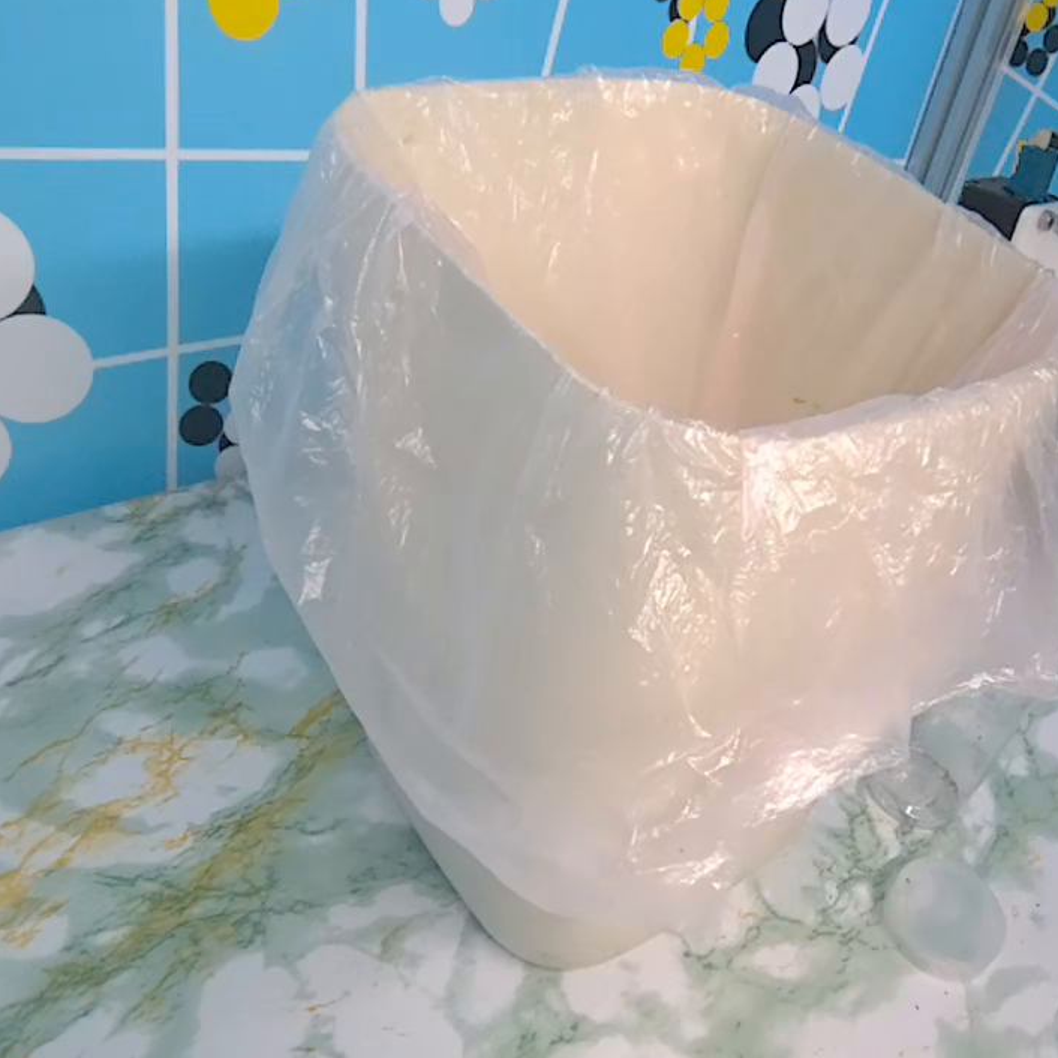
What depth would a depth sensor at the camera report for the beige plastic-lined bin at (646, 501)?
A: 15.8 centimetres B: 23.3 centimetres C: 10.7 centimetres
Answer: B
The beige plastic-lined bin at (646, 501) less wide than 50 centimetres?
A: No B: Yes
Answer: B
